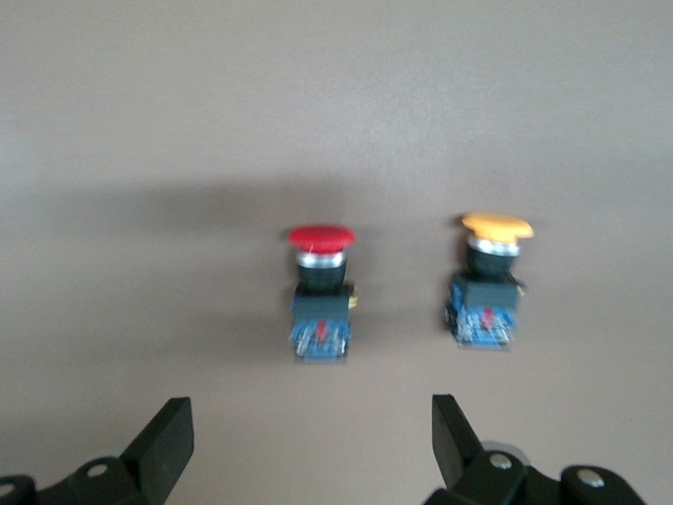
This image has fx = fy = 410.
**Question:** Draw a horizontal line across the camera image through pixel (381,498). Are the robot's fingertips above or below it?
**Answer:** above

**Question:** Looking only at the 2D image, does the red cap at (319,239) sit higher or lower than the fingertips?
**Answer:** higher

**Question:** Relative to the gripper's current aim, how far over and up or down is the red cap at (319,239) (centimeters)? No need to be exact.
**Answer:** right 0 cm, up 6 cm

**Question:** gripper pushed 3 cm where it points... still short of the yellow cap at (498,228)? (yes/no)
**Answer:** yes

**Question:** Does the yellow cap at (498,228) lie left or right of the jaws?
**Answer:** right

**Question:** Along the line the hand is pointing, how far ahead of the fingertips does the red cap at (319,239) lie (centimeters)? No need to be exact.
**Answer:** 7 cm

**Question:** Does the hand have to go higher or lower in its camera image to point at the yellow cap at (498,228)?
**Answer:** up

